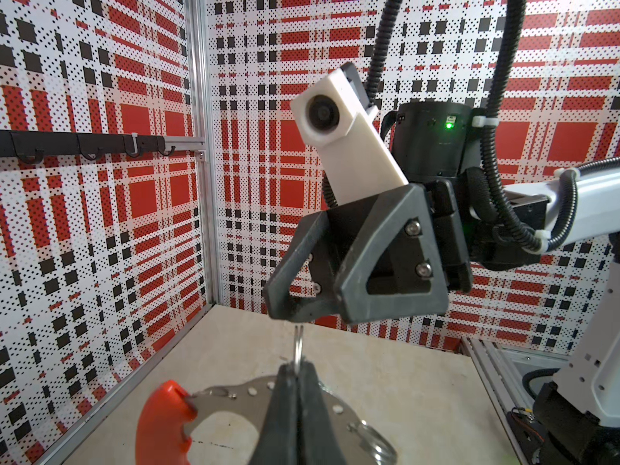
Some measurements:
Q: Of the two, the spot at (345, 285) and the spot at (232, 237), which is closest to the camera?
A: spot at (345, 285)
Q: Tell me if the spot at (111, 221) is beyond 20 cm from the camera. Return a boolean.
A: true
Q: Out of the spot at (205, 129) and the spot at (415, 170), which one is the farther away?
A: spot at (205, 129)
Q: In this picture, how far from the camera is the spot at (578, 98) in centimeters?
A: 53.8
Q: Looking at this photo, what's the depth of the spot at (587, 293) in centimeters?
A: 63.7
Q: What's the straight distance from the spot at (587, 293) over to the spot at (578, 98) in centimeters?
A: 40.7
